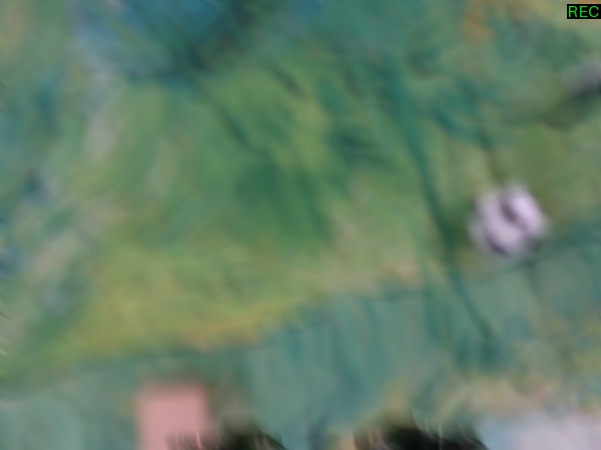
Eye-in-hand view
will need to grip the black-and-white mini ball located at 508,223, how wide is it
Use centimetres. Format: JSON {"answer_cm": 3.7}
